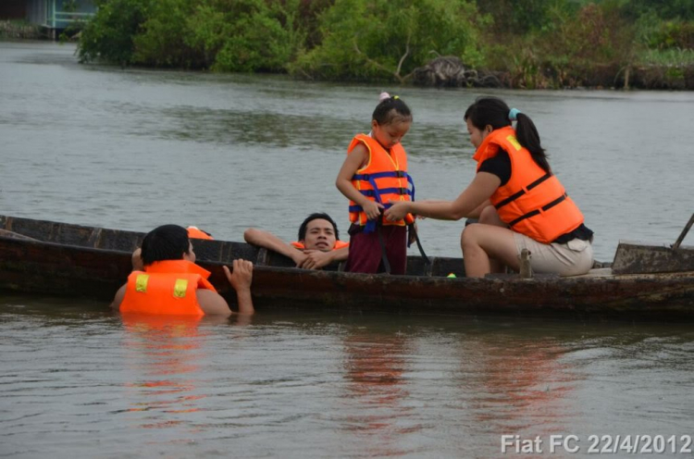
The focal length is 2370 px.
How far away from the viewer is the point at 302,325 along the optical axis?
13.2m

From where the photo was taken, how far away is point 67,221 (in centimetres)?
2245

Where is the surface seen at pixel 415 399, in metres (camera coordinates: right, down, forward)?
(0.28, 0.68, 9.53)

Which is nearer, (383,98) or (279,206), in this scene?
(383,98)

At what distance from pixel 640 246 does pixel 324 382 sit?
336cm

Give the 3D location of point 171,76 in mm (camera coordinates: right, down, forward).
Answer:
(-5678, -4959, 76625)

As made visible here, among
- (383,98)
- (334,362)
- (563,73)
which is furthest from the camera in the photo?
(563,73)

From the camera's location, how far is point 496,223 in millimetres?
13273

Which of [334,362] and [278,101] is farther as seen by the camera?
[278,101]

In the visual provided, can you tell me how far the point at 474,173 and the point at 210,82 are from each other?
3798 centimetres

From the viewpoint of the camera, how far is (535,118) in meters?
49.7

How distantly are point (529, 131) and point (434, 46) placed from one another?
62.6m

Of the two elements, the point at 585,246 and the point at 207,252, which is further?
the point at 207,252

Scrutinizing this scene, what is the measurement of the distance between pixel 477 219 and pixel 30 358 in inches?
150

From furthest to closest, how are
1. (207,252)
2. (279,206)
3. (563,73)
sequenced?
(563,73) → (279,206) → (207,252)

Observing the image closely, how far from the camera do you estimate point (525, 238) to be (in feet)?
42.1

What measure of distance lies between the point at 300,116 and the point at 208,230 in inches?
1019

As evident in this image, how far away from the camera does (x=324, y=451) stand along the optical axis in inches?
320

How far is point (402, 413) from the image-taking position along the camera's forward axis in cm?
906

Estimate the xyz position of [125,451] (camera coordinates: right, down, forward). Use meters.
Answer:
(-0.75, 0.75, 7.96)

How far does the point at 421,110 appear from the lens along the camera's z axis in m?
52.7

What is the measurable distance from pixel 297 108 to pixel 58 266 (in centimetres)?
3748

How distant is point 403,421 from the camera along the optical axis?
8828 millimetres
